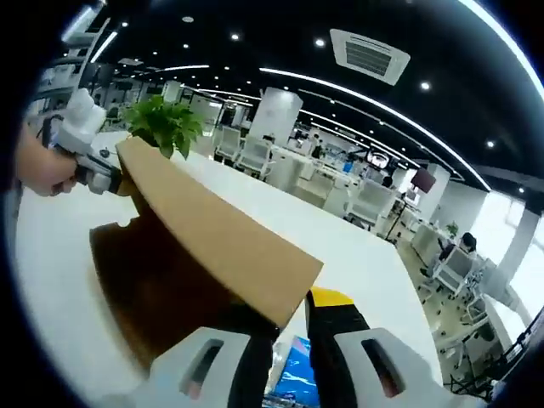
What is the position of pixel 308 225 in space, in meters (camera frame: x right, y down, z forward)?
(0.092, 0.072, 0.702)

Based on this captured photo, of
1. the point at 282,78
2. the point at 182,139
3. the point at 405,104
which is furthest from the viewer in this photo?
the point at 282,78

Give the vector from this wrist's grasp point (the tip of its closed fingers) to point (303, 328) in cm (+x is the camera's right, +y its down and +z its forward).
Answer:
(2.3, 17.0, 15.1)

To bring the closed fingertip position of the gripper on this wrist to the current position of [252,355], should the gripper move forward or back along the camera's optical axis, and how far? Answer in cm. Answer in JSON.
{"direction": "back", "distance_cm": 8.1}

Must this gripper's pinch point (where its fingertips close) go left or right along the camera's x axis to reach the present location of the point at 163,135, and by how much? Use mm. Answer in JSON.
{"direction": "left", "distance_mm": 430}

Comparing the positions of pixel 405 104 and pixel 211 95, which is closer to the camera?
pixel 405 104

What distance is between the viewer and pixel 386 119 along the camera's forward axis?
395.5 centimetres

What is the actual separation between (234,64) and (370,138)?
4.82 metres

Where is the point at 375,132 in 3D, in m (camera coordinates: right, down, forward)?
(3.012, -2.509, 5.072)

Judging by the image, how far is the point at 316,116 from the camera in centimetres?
534.9

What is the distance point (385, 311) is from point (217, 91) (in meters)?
7.27

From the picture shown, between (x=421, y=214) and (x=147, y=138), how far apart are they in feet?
13.34

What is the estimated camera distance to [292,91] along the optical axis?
187.52 inches

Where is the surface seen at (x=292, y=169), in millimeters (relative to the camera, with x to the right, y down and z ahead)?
(145, -684, 3202)

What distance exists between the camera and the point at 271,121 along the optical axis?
5.16 metres

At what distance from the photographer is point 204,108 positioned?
5.32 m

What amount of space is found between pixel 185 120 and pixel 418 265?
13.101ft

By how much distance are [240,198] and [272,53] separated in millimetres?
3651

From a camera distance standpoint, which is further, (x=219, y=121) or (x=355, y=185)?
(x=219, y=121)

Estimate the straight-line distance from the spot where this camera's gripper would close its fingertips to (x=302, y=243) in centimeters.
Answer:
44.6

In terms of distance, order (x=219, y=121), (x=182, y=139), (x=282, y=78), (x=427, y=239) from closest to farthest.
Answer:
(x=182, y=139), (x=427, y=239), (x=282, y=78), (x=219, y=121)

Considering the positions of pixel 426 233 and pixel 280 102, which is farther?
pixel 280 102

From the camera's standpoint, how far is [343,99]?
13.599 feet

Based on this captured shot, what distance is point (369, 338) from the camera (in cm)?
4.8

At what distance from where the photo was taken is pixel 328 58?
224.3cm

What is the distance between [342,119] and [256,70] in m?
3.11

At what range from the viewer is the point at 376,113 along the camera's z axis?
3.93 meters
